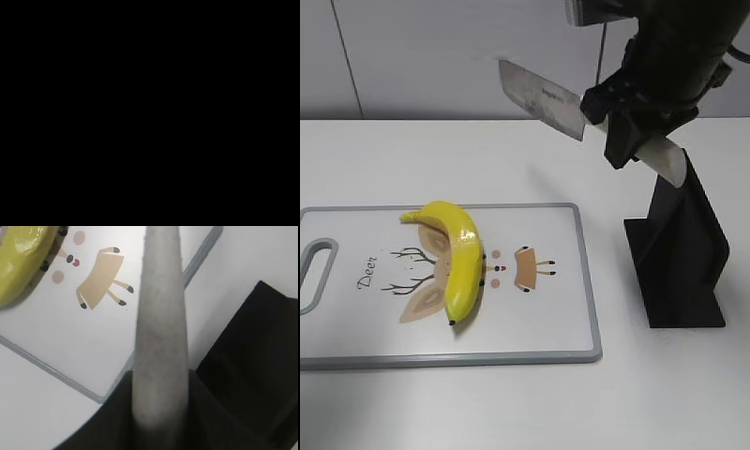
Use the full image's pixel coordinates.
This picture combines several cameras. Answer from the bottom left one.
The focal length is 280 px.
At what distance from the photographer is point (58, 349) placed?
11.78 inches

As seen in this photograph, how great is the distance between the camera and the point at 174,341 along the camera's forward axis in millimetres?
90

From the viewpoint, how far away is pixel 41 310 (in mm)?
292

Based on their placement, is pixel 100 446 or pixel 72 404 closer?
pixel 100 446

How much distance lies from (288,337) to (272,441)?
0.076 meters

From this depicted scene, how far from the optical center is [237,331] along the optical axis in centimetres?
26.1

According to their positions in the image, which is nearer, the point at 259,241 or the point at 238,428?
the point at 238,428

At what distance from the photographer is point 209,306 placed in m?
0.273

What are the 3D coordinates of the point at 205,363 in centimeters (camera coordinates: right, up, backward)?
(5.7, -2.5, -28.1)

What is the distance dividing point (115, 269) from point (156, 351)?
201 mm

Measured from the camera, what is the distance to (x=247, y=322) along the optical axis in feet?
0.846

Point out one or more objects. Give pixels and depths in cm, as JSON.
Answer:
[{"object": "handle", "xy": [159, 321], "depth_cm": 9.1}]

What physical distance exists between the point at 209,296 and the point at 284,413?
0.138 m

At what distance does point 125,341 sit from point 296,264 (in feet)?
0.582

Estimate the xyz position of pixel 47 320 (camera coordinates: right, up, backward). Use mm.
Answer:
(-102, 18, -294)

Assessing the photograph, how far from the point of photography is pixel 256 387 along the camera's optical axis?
0.651 ft

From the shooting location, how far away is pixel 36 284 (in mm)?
287

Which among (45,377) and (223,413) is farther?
(45,377)
